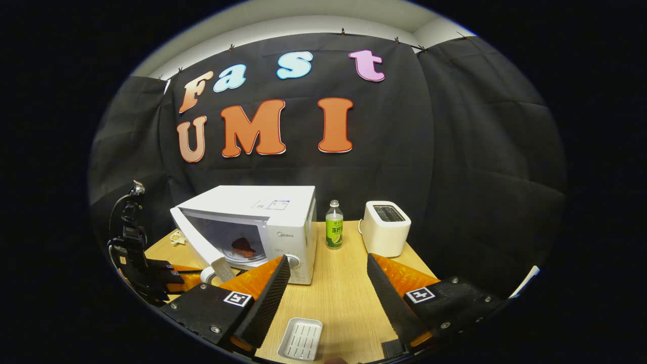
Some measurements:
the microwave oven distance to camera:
31.1cm.
